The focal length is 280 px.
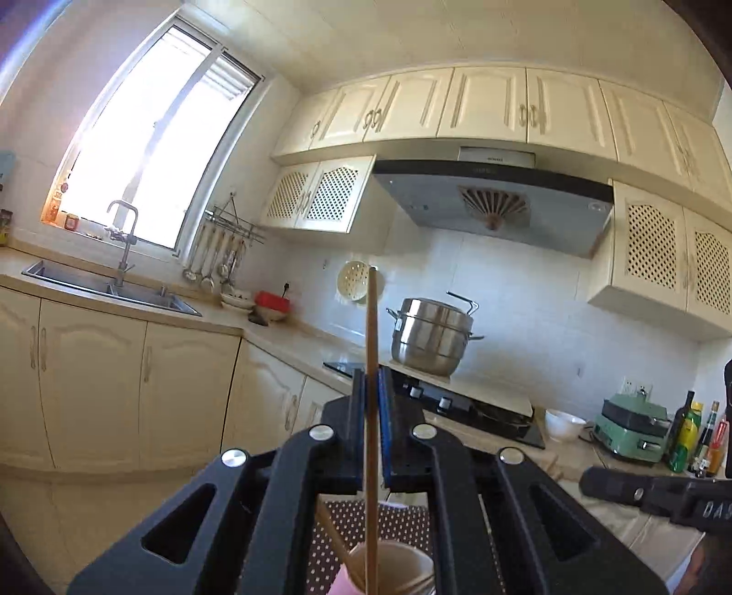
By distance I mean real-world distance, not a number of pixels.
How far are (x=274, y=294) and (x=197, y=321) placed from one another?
946 mm

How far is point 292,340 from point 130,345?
2.346ft

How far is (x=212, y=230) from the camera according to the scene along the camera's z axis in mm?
1387

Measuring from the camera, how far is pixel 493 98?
0.867 metres

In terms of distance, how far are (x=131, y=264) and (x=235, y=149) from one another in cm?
88.4

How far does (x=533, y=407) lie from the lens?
3.114 feet

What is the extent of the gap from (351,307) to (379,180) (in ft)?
2.436

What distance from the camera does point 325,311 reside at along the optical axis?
1.656 m

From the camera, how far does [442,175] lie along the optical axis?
2.863 ft

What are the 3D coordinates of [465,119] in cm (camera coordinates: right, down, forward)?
(39.9, -76.3, 91.9)

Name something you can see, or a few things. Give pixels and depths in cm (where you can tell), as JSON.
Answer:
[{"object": "beige cup", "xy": [403, 565]}, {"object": "single wooden chopstick", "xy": [372, 330], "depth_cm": 14.2}]

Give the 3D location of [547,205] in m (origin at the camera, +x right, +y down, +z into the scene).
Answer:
(0.614, -0.344, 0.778)

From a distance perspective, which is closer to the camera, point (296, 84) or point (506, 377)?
point (506, 377)

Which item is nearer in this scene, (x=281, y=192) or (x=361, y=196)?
(x=361, y=196)

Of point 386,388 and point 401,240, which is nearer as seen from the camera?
point 386,388

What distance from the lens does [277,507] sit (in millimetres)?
50

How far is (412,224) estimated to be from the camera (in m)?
1.453

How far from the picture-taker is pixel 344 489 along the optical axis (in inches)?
2.56
